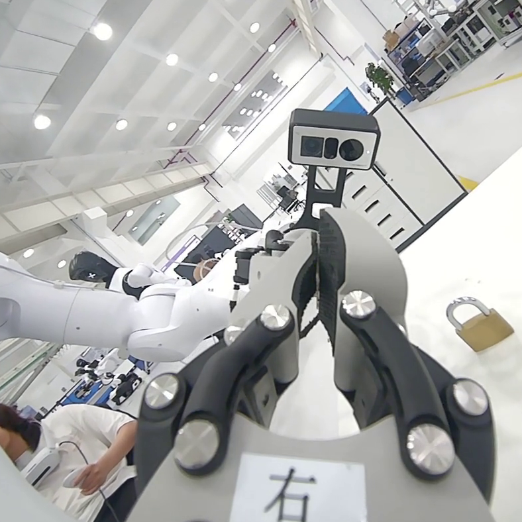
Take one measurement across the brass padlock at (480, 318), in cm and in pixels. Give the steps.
Real span ≈ 4.4 cm
Edges: (461, 338), (491, 308)
Span in the image = √((491 - 461)² + (338 - 308)²) = 42 px
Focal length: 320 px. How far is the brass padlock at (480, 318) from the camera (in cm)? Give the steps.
Distance from the camera = focal length × real span / span in the image = 320 × 4.4 / 42 = 33.5 cm
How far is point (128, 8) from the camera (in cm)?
345.2
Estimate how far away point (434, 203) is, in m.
2.594
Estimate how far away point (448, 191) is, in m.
2.567
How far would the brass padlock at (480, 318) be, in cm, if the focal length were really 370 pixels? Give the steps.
Distance from the camera = focal length × real span / span in the image = 370 × 4.4 / 42 = 38.8 cm
